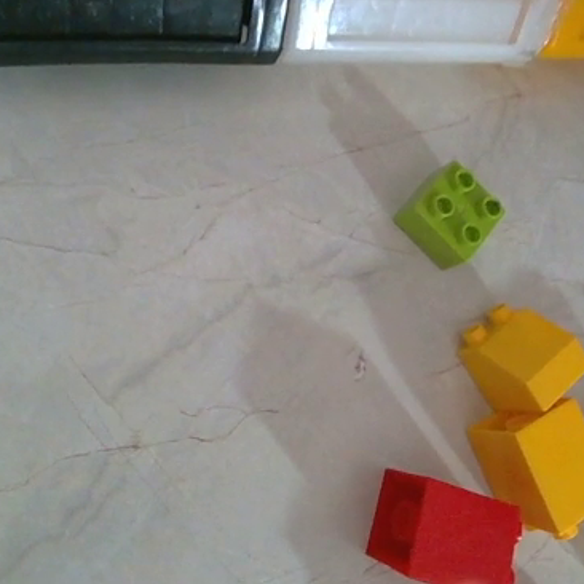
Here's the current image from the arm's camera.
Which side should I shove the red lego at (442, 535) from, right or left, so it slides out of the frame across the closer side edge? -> Left.
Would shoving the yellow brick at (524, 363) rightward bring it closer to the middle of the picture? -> No.
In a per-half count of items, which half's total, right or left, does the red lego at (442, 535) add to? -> Right.
